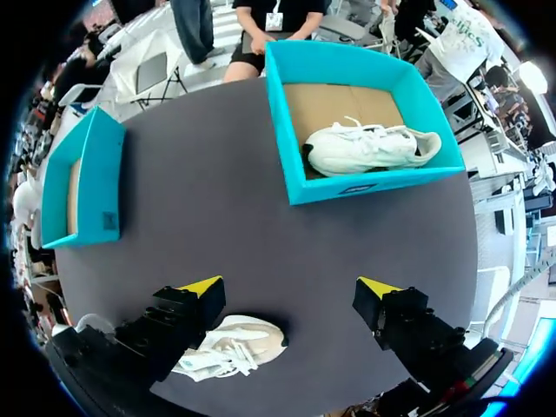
* **the sneaker seen at (234, 347) distance from lens:** 0.229 meters
* **depth of the surface at (312, 185):** 0.203 meters
* **measured depth of the surface at (273, 287):** 0.320 meters
* **depth of the surface at (314, 105):** 0.361 meters
* **less depth (the surface at (385, 347) vs the surface at (368, 261)):** the surface at (385, 347)
